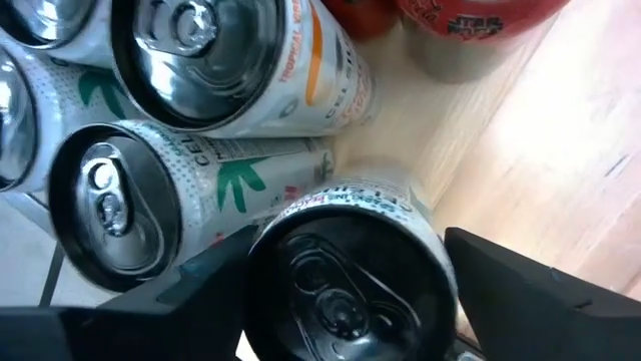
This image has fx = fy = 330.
**Which side of the image centre is crowded by the dark lid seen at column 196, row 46, left or right?**
Left

**Moving sideways at a steady speed, the dark lid would exit the picture slowest by heading which way, left or right?**
Right

